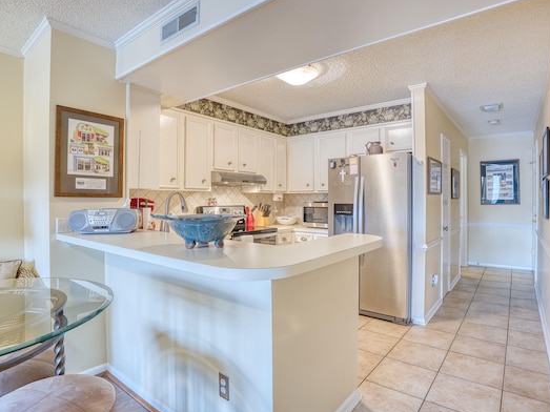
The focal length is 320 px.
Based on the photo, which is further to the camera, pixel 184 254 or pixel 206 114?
pixel 206 114

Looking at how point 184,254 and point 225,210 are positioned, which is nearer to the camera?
point 184,254

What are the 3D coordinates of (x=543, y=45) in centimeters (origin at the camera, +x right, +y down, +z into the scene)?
(207, -124, 236)

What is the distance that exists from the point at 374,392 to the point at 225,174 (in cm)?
266

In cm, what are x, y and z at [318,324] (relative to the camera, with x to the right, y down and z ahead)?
(22, 60, 161)

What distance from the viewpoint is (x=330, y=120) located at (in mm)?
4537

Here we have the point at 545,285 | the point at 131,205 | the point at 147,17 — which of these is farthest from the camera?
the point at 545,285

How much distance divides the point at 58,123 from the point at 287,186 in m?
3.20

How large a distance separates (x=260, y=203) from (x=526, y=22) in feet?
11.4

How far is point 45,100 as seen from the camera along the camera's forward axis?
7.10 feet

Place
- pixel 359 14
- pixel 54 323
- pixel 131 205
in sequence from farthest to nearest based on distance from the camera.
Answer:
pixel 131 205 > pixel 359 14 > pixel 54 323

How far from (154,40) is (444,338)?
3.39m

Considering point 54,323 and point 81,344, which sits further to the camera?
point 81,344

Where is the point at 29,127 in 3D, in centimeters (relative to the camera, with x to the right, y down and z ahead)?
(-183, -59, 243)

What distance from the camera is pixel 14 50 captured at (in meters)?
2.47

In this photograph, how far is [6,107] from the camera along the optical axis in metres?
2.46

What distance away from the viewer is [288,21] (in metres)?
1.57

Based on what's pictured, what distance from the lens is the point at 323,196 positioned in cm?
480

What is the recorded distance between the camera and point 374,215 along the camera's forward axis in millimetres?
3363

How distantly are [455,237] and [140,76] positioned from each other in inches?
183

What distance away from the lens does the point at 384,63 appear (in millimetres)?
2749

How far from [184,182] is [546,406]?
342cm

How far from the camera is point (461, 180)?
5307mm
